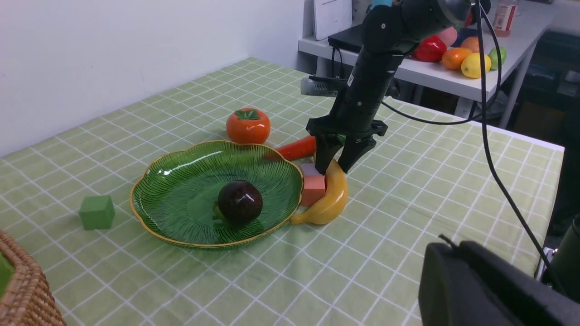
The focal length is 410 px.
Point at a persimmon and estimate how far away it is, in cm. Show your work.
Position in the image: (248, 121)
Edges: (226, 125), (270, 125)
Apparent size = 270 − 226 = 44 px
True size ≈ 7.4 cm
Depth = focal length × true size ÷ apparent size = 410 × 7.4 ÷ 44 = 69.0 cm
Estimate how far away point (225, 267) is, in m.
0.49
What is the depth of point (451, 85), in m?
0.95
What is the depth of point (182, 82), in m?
0.89
